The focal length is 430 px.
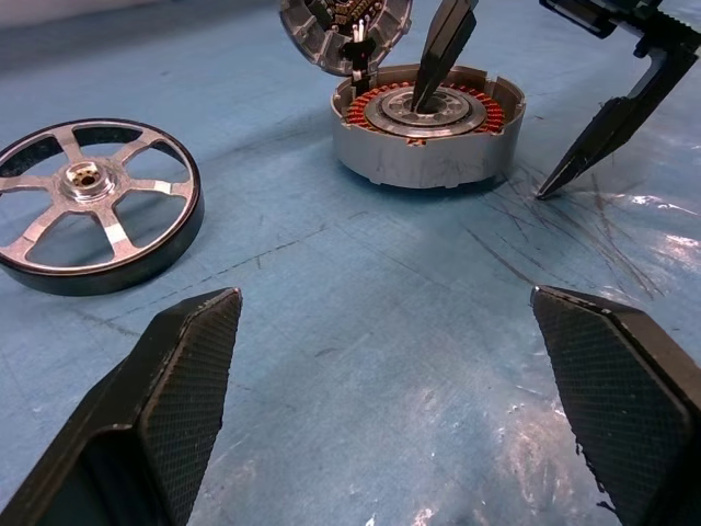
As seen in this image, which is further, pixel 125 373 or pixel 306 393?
pixel 306 393

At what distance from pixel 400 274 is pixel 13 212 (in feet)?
0.622

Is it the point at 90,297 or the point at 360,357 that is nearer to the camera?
the point at 360,357

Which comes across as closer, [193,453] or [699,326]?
[193,453]

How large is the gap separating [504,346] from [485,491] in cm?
4.9

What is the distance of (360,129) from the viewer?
19.4 centimetres

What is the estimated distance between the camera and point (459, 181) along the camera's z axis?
0.657ft

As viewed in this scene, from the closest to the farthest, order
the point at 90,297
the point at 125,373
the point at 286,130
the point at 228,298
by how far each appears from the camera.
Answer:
the point at 125,373, the point at 228,298, the point at 90,297, the point at 286,130

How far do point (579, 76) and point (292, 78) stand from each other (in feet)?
0.713

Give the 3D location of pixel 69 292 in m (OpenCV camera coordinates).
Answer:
(-0.106, 0.010, 0.161)

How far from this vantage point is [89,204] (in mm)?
168

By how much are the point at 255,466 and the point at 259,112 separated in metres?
0.233

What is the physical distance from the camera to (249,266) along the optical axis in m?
0.176

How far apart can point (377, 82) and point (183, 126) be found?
12.6 cm

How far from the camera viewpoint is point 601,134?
0.182 metres

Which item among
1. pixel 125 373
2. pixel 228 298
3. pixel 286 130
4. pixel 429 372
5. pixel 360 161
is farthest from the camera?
pixel 286 130

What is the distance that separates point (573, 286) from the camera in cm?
16.2

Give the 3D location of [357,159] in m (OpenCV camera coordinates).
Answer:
(0.003, -0.051, 0.205)

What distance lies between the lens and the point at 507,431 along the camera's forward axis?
12.4 centimetres

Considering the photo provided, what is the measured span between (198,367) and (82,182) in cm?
13.6

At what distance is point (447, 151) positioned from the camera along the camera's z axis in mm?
189

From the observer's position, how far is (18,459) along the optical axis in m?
0.120

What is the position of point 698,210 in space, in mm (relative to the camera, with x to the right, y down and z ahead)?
(161, -26, 197)
